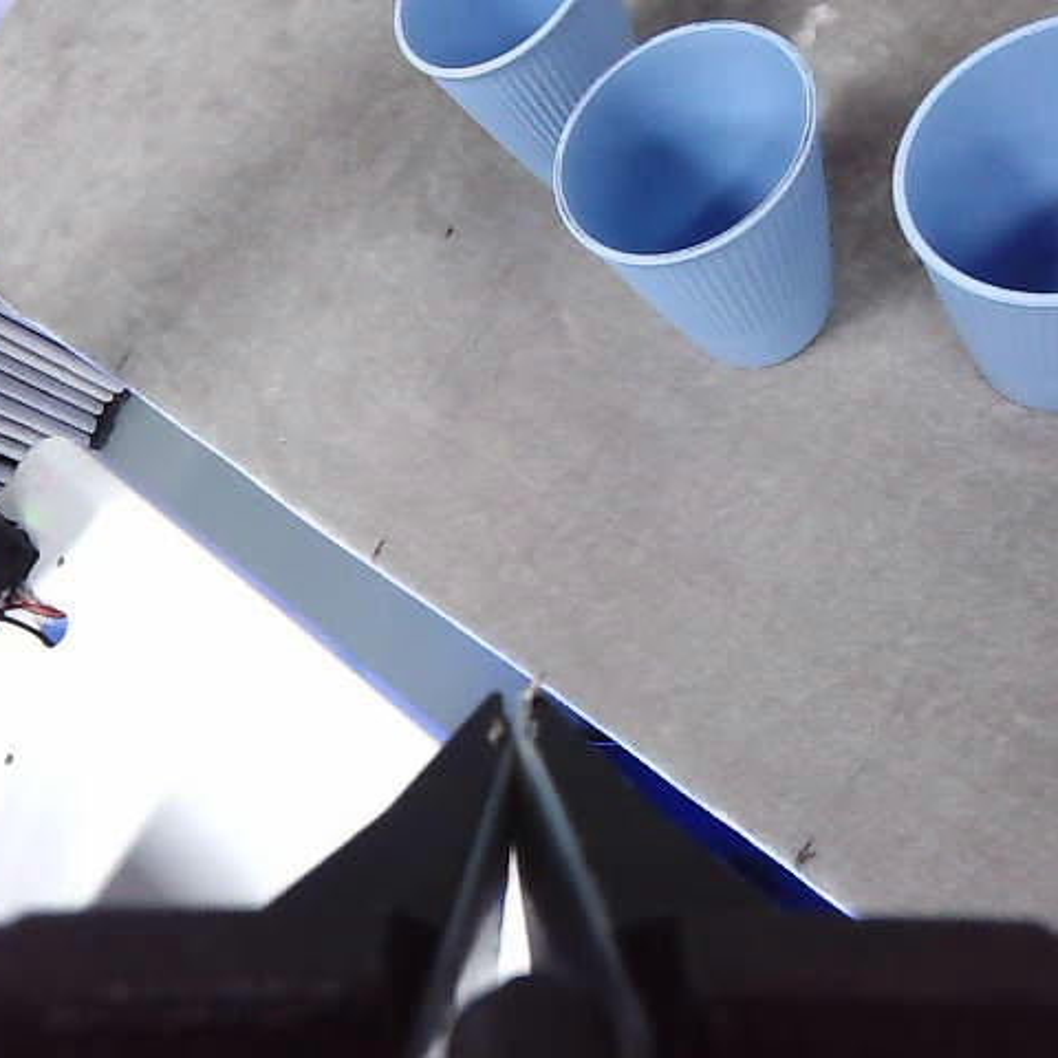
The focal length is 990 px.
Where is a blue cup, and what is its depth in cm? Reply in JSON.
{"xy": [691, 186], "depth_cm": 37.5}
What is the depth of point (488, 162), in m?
0.49
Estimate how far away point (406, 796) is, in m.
0.10
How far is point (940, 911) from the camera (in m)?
0.31
